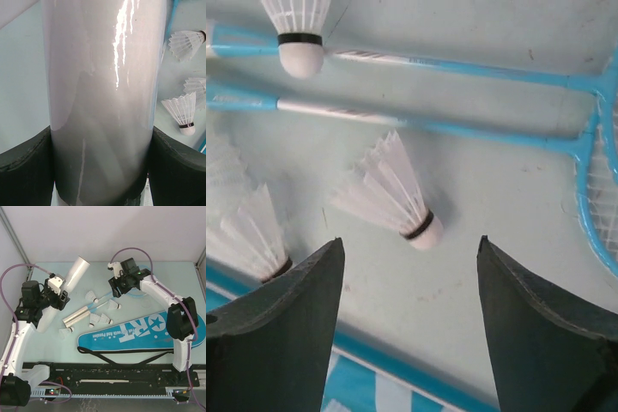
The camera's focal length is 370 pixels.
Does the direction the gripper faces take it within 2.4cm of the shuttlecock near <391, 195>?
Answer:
No.
